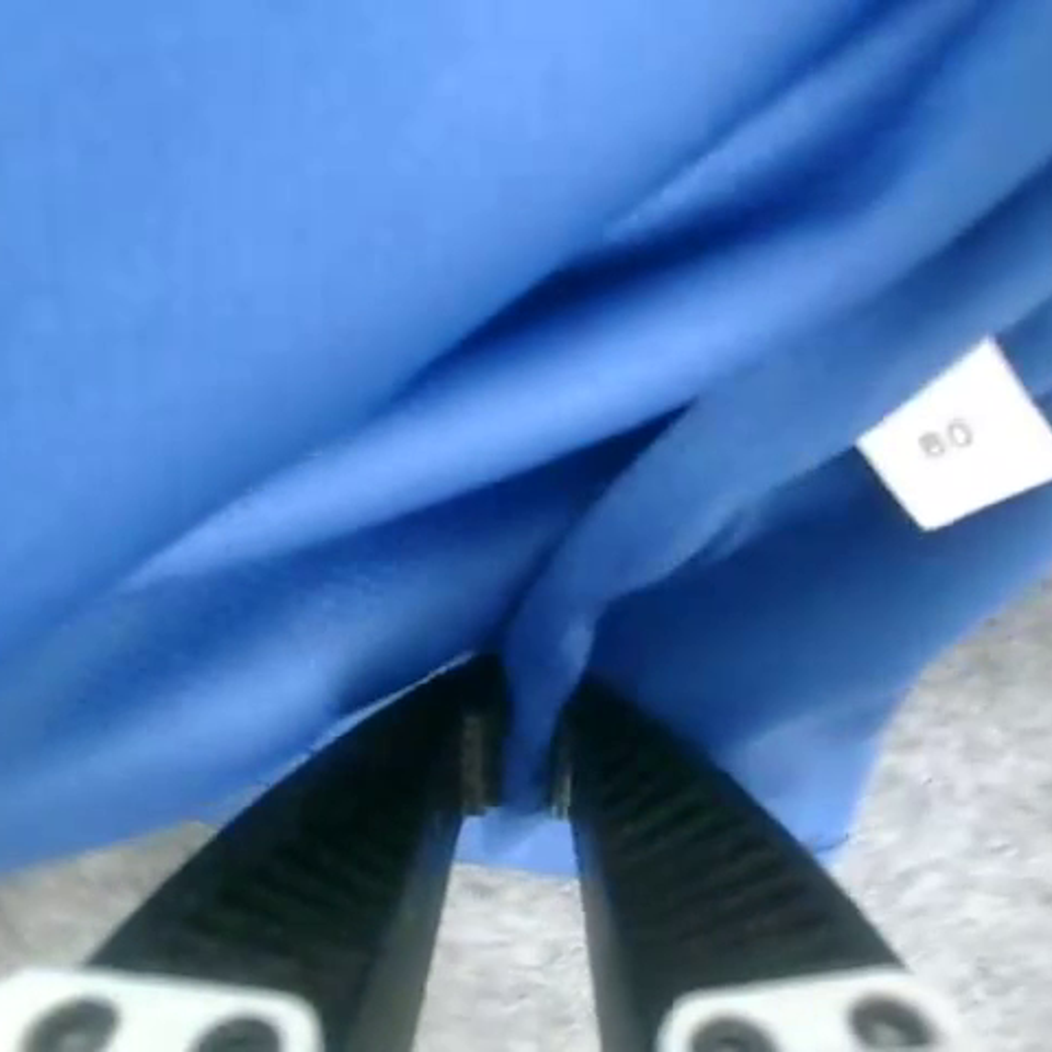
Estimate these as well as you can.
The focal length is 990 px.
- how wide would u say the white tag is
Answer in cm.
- Around 1.6 cm.
